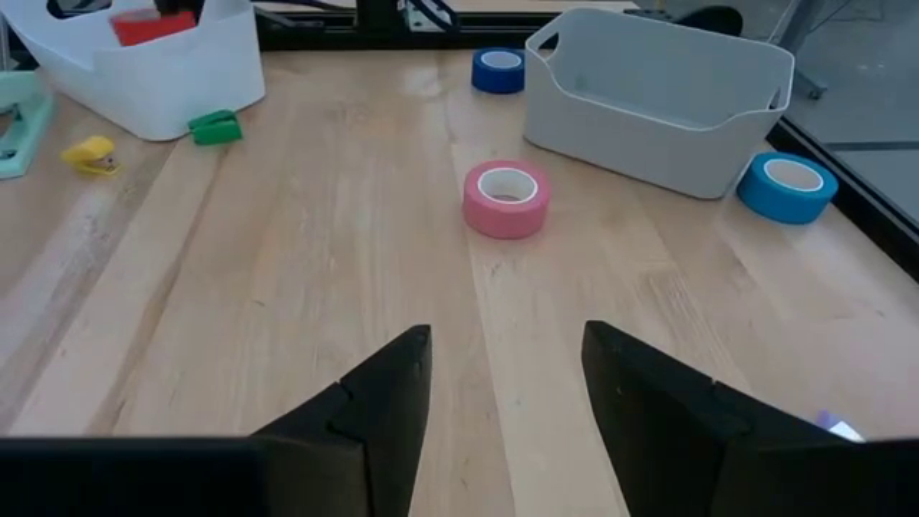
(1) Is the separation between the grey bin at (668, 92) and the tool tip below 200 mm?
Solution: No
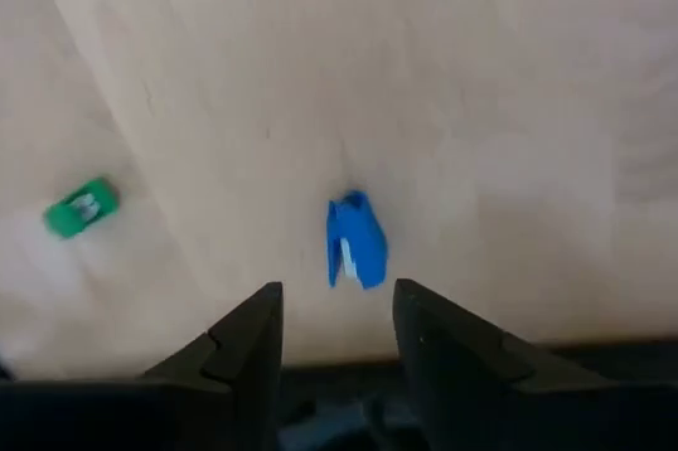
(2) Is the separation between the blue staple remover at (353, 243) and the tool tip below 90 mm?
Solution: Yes
